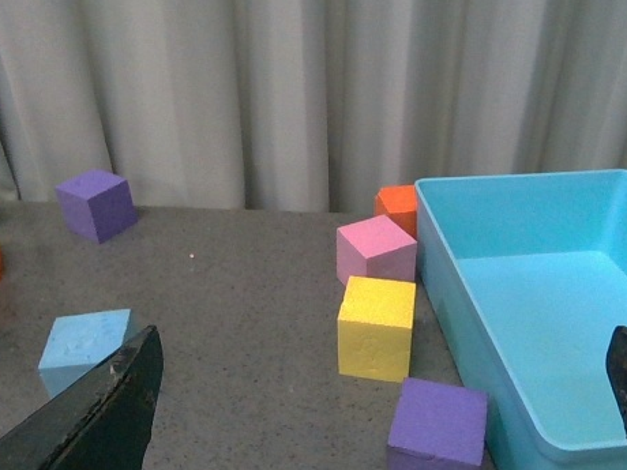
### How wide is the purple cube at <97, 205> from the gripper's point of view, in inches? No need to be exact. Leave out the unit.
3

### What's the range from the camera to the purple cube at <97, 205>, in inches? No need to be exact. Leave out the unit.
25

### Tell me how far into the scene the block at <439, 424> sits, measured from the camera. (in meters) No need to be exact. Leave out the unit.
0.34

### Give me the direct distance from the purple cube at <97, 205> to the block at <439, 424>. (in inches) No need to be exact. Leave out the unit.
18

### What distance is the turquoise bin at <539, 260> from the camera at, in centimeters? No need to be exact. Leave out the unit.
60

